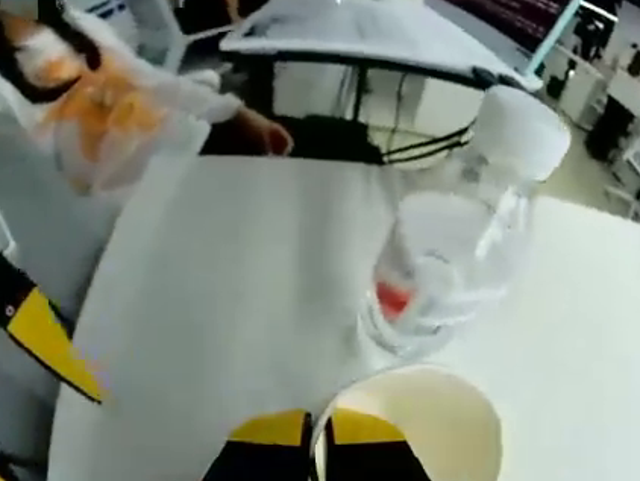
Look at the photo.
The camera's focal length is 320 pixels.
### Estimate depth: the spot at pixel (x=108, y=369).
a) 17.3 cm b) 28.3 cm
a)

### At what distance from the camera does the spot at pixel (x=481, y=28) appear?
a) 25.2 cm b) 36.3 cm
a)

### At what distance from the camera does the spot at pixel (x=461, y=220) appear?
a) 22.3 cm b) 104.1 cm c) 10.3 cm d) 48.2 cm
c)

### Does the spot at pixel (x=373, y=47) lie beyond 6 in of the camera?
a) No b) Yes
b)

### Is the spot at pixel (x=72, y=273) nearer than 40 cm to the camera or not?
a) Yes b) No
a)

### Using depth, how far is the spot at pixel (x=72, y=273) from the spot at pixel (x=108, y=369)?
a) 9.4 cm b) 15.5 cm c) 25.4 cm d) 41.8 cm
a)

